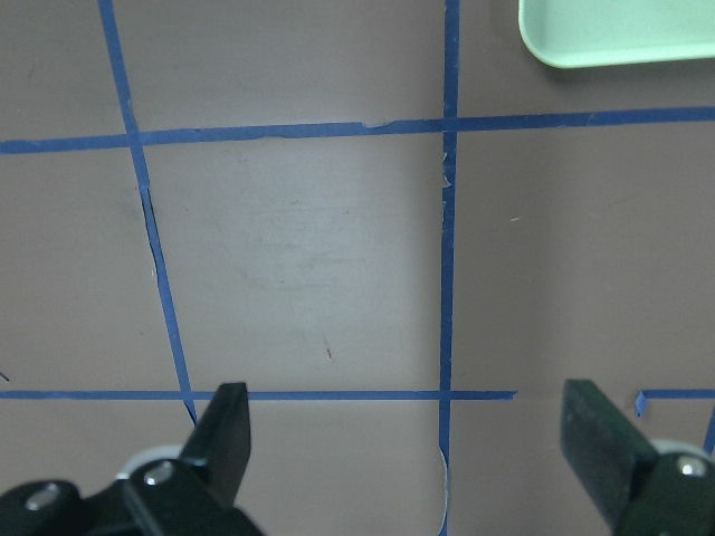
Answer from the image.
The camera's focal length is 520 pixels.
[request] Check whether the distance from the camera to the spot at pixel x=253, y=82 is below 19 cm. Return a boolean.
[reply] false
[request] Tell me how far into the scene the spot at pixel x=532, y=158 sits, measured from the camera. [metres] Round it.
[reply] 0.38 m
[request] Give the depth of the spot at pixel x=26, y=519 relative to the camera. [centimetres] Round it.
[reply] 9 cm
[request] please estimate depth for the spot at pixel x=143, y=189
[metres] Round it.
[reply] 0.41 m
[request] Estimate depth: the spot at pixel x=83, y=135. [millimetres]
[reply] 400 mm
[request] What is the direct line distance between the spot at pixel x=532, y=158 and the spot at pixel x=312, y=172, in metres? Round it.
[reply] 0.16 m
